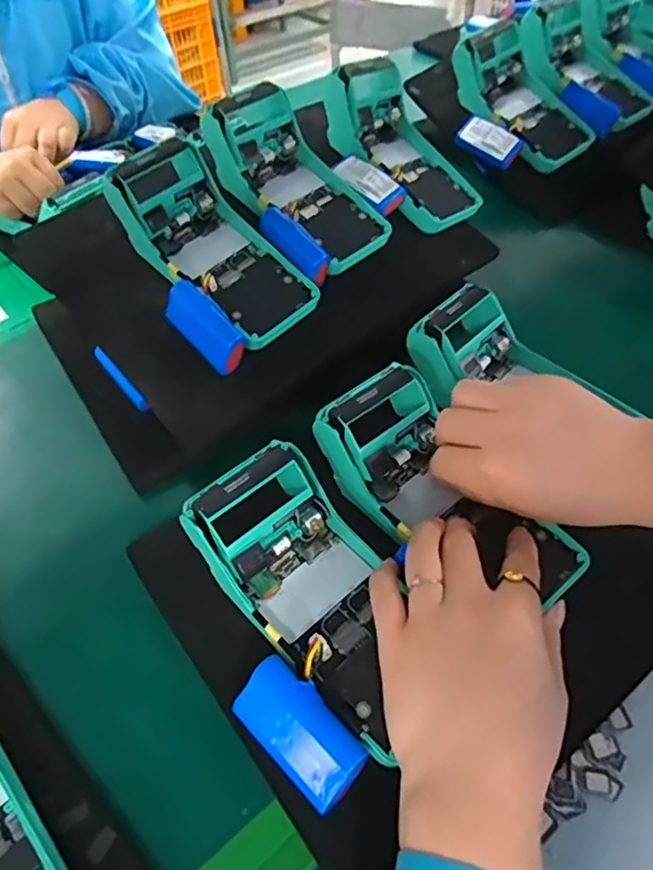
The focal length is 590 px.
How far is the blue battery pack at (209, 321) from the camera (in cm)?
42.9
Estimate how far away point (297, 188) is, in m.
0.47
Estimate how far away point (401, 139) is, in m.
0.51
